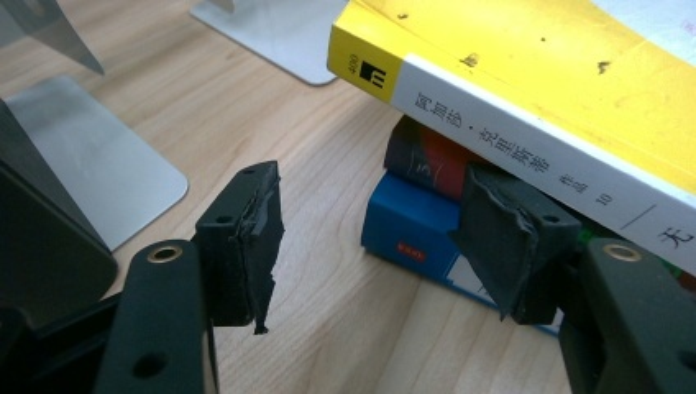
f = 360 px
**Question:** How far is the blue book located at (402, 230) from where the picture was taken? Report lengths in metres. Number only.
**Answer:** 0.123

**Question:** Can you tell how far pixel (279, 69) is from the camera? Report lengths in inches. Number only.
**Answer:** 8.5

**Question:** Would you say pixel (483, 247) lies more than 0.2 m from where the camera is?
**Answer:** nope

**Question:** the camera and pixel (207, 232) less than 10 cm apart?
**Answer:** yep

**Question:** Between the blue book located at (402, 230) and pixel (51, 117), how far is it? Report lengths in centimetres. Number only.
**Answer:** 20.1

